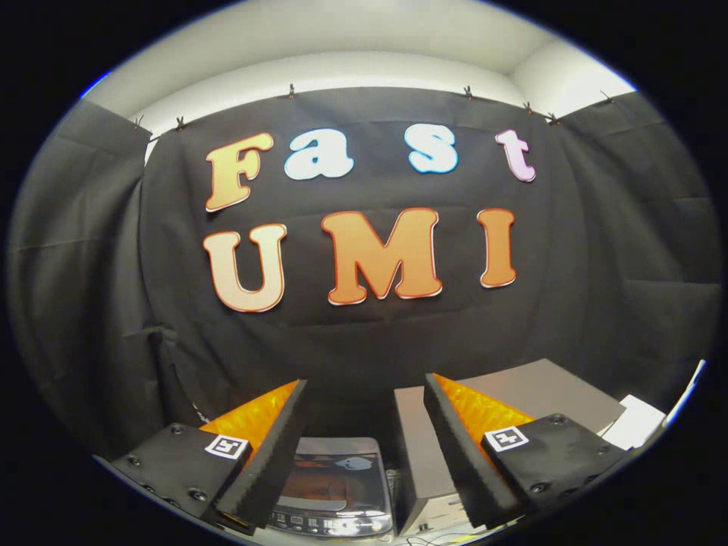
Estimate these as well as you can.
**Question:** What's the z-distance of the surface at (344, 170) from the camera?
A: 335 mm
B: 158 mm
C: 75 mm
D: 707 mm
**Answer:** D

**Question:** What is the distance between the camera and the surface at (497, 325)?
A: 386 mm
B: 102 mm
C: 198 mm
D: 753 mm
**Answer:** D

**Question:** depth from camera for the surface at (537, 384)
A: 451 mm
B: 231 mm
C: 118 mm
**Answer:** A

